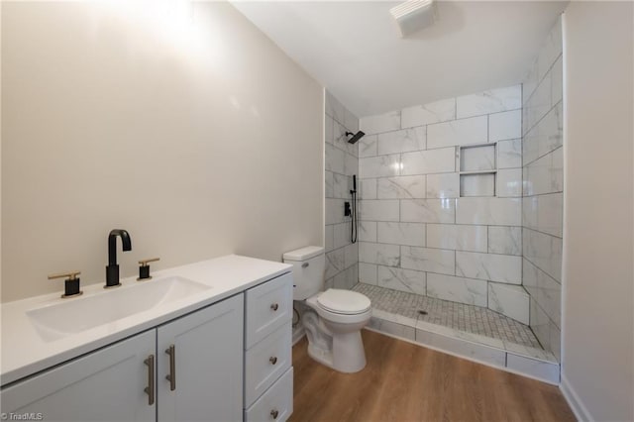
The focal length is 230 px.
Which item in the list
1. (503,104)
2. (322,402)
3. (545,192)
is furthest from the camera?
(503,104)

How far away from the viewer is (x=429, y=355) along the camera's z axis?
1827mm

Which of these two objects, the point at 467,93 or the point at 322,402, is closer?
the point at 322,402

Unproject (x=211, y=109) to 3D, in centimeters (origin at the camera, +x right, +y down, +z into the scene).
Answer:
(-62, -59, 133)

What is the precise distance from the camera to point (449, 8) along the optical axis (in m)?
1.42

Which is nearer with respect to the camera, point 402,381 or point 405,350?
point 402,381

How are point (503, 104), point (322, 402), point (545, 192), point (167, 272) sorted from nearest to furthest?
point (167, 272) → point (322, 402) → point (545, 192) → point (503, 104)

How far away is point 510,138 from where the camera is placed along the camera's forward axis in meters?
2.30

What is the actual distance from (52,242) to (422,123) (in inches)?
125

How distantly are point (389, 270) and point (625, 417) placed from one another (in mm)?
2035

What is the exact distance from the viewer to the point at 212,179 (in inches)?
52.4

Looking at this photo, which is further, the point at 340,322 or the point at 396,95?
the point at 396,95

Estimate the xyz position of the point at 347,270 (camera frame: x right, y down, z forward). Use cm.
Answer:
(38, 75, 282)

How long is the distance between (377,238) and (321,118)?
1669 mm

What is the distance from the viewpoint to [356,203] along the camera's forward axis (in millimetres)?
3055

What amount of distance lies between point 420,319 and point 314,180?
1.67 m

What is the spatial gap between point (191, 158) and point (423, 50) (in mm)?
1899

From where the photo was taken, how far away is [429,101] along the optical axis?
2664 mm

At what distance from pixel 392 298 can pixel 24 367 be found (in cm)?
274

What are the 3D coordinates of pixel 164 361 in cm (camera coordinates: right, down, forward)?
(-46, 45, 68)

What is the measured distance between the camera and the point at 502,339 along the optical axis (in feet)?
6.00

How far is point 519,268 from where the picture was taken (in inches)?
90.2

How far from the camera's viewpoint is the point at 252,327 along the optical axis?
37.3 inches
